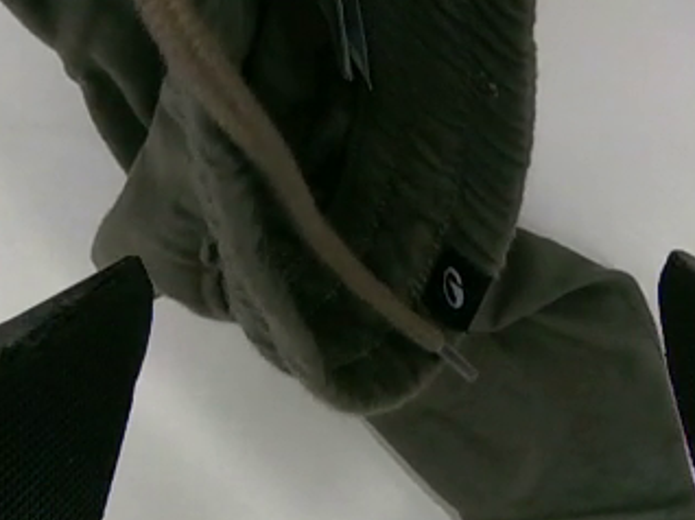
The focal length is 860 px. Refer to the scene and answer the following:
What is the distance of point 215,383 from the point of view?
368mm

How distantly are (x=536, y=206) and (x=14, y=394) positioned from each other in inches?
11.30

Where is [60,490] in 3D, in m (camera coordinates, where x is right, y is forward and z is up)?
(-0.038, 0.121, -0.031)

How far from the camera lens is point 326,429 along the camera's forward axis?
357mm

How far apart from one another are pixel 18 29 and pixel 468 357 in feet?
0.879

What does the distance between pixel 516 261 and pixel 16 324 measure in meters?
0.256

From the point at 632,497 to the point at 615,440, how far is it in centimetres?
2.2

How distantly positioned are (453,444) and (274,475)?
0.240ft

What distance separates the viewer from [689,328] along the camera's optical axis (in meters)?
0.135

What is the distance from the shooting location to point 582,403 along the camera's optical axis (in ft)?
1.112

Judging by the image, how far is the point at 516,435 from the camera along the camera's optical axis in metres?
0.340

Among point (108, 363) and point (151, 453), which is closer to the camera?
point (108, 363)

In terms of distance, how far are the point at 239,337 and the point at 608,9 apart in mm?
221

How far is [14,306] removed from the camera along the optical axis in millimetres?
389

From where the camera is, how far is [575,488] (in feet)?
1.095

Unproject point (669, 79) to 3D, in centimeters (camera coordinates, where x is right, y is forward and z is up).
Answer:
(14.3, 36.7, 8.0)

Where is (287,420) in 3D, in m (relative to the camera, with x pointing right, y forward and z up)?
(-0.024, 0.360, -0.064)

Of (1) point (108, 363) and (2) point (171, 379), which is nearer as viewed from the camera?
(1) point (108, 363)

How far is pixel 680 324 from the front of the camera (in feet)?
0.455

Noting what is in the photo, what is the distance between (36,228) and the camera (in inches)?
15.56

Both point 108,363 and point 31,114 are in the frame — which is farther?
point 31,114
